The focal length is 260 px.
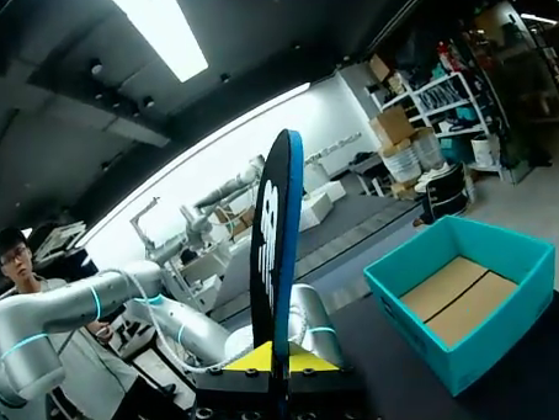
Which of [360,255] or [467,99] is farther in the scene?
[467,99]

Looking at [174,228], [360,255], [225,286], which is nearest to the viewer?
[360,255]

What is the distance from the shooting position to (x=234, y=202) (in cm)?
448.0

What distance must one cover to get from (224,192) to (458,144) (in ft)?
10.615

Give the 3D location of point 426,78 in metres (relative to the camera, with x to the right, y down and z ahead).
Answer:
(1.938, -1.861, 2.764)

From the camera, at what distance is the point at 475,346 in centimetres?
26.0

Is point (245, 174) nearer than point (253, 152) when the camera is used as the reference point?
Yes

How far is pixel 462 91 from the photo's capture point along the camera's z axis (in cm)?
229.6

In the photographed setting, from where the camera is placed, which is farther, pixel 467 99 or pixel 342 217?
pixel 467 99

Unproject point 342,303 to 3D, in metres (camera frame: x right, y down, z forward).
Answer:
(0.206, 0.298, 0.778)

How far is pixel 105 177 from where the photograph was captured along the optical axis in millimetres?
4467

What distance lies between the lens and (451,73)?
2.246 meters

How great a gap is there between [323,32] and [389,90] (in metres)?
1.677

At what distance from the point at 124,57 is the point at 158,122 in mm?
1978

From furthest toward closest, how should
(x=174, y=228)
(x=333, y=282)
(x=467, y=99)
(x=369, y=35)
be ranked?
(x=369, y=35) > (x=467, y=99) > (x=174, y=228) > (x=333, y=282)

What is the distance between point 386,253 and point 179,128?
14.565 feet

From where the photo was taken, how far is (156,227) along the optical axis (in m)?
1.912

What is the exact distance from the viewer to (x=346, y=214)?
1.719 metres

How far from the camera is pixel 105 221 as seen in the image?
4469 mm

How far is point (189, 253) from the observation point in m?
4.421

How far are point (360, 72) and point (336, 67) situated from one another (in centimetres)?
46.9

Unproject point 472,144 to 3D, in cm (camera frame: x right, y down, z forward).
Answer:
(246.9, -95.5, 261.4)

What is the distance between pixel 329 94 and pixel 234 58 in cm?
188.9
